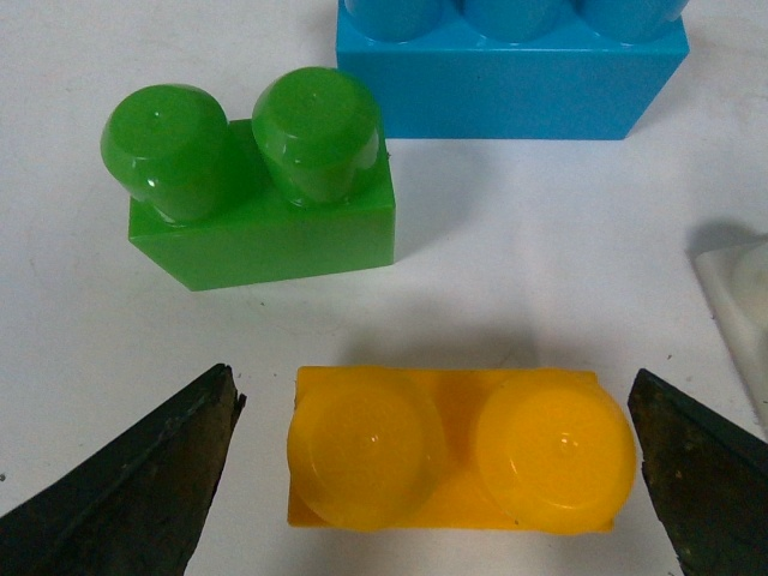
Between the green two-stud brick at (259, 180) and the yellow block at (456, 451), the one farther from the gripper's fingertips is the green two-stud brick.
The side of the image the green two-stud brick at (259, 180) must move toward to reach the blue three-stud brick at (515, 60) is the right.
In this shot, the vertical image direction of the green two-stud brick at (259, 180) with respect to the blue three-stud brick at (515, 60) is down.
